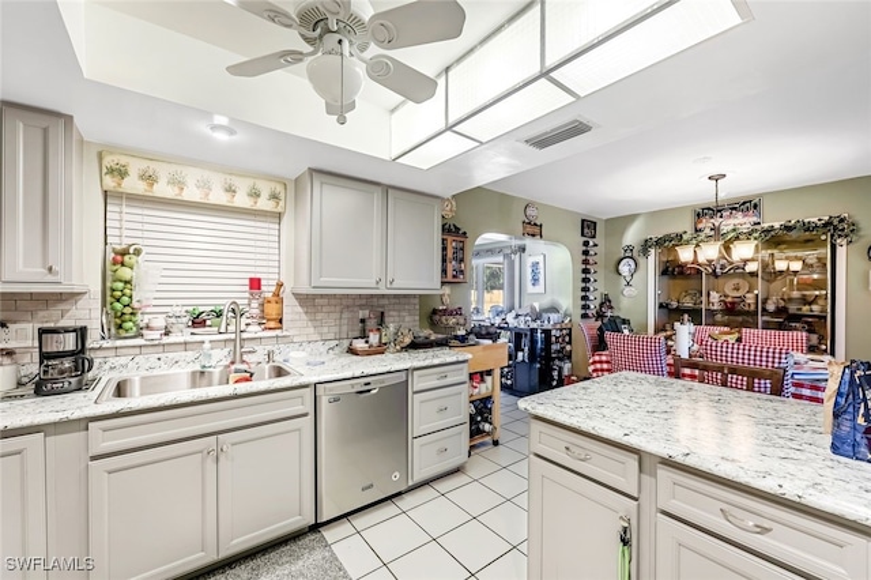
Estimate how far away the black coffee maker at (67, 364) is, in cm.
173.1
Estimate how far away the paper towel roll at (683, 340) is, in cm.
308.2
